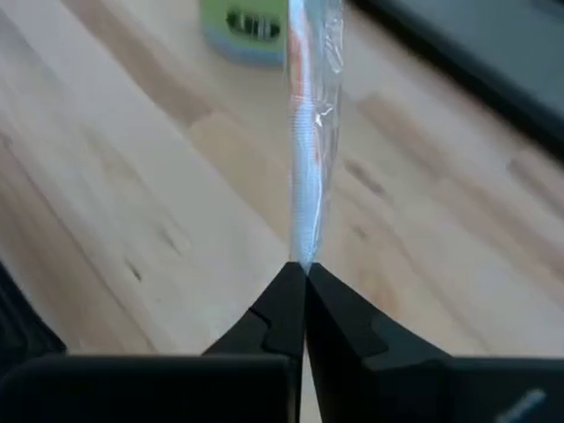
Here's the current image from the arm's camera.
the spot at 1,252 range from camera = 210 mm.
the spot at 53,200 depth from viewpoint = 231 mm.
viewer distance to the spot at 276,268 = 233 mm.
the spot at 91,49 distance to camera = 297 mm.
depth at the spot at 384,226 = 261 mm.
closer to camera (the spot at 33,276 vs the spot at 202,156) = The spot at 33,276.
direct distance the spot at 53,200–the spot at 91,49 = 139 mm.
